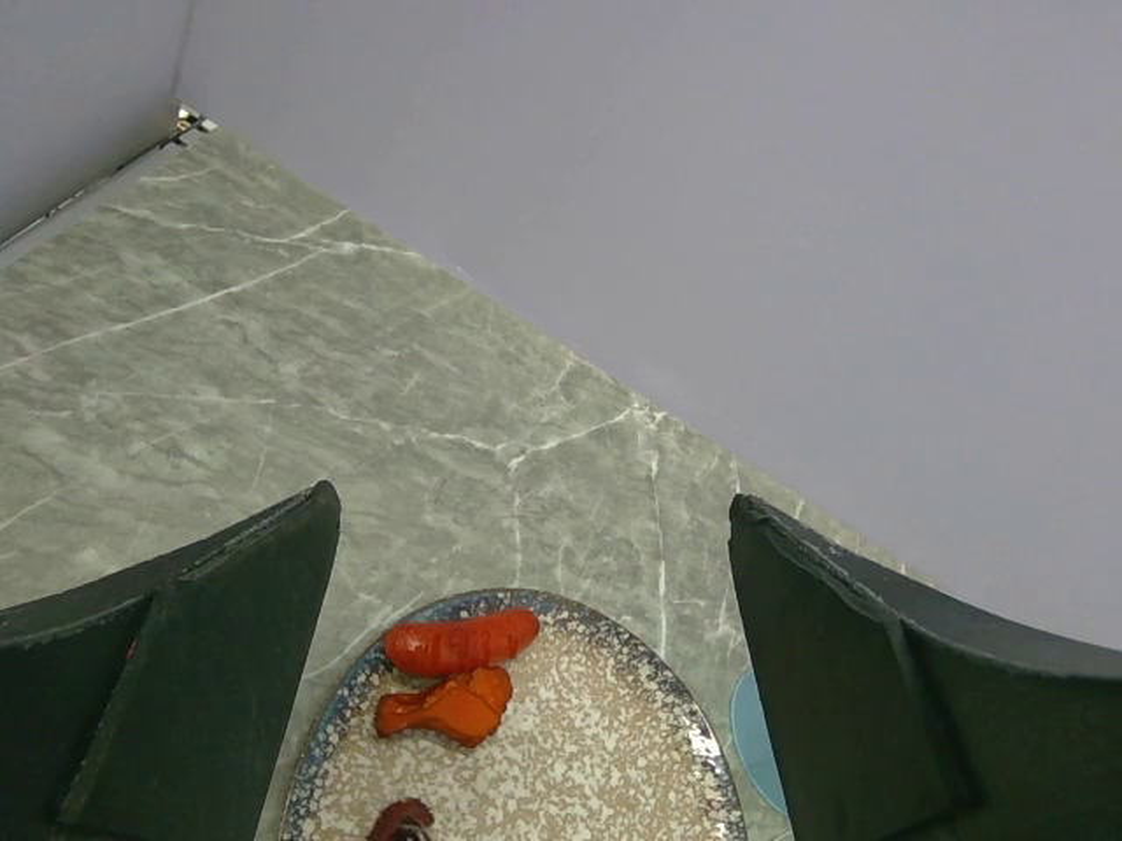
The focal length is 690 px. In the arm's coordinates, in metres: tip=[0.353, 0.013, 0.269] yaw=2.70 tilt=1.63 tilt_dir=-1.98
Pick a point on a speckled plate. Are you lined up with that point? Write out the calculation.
Speckled plate: at (605, 752)
Where the gripper would land if lowered vertically: (242, 787)
Offset right in the image: about 0.194 m
Offset up in the image: about 0.048 m
Image right, in the arm's axes = (cos(yaw), sin(yaw)) = (cos(2.70), sin(2.70)) = (-0.904, 0.427)
Image up, in the arm's axes = (-sin(yaw), cos(yaw)) = (-0.427, -0.904)
Move = offset right * image right + offset up * image up = 0.194 * (-0.904, 0.427) + 0.048 * (-0.427, -0.904) = (-0.196, 0.039) m
New position = tip + move = (0.353, 0.013) + (-0.196, 0.039) = (0.157, 0.052) m
Length of the move = sqrt((-0.196)^2 + 0.039^2) = 0.200 m
Lined up (within 0.02 m)? 0.200 >= 0.02, so no
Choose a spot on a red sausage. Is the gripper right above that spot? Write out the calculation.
Red sausage: at (430, 649)
Where the gripper would land if lowered vertically: (242, 787)
Offset right in the image: about 0.064 m
Offset up in the image: about 0.068 m
Image right, in the arm's axes = (cos(yaw), sin(yaw)) = (cos(2.70), sin(2.70)) = (-0.904, 0.427)
Image up, in the arm's axes = (-sin(yaw), cos(yaw)) = (-0.427, -0.904)
Move = offset right * image right + offset up * image up = 0.064 * (-0.904, 0.427) + 0.068 * (-0.427, -0.904) = (-0.087, -0.034) m
New position = tip + move = (0.353, 0.013) + (-0.087, -0.034) = (0.266, -0.021) m
Length of the move = sqrt((-0.087)^2 + (-0.034)^2) = 0.093 m
Lined up (within 0.02 m)? 0.093 >= 0.02, so no
